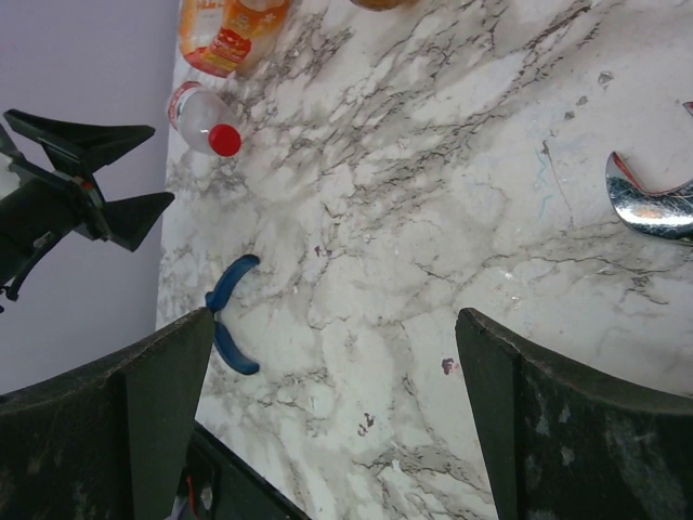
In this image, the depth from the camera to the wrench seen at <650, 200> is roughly 155 millimeters.
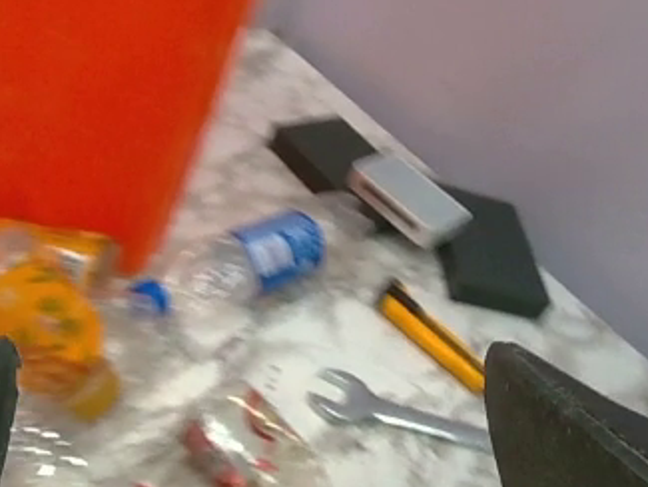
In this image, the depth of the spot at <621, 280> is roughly 824 millimeters.
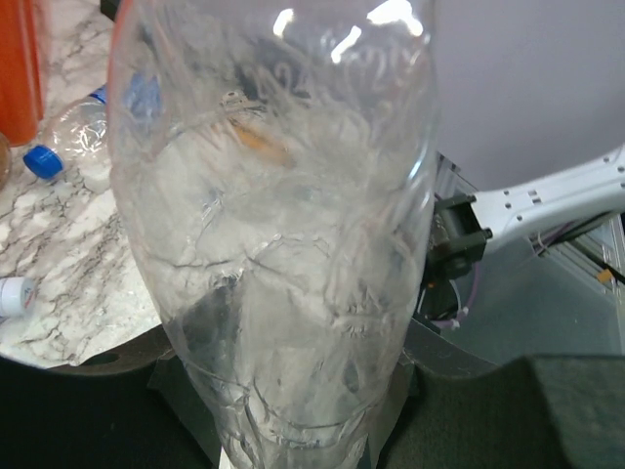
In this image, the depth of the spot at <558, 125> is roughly 610 millimeters.
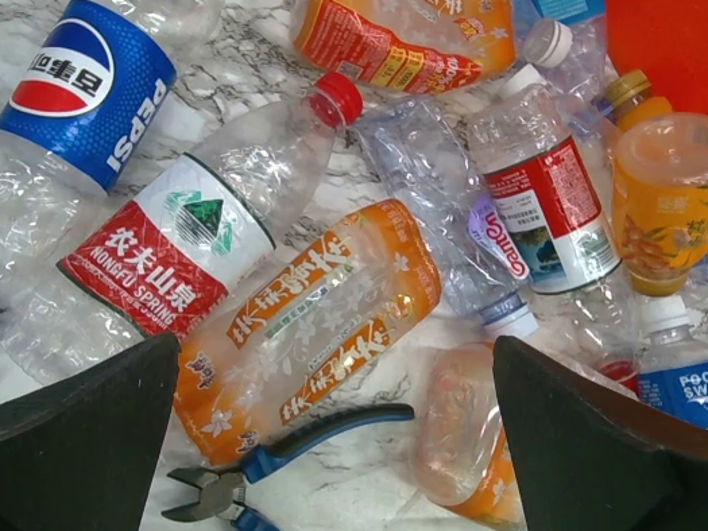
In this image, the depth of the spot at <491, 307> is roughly 338 millimeters.
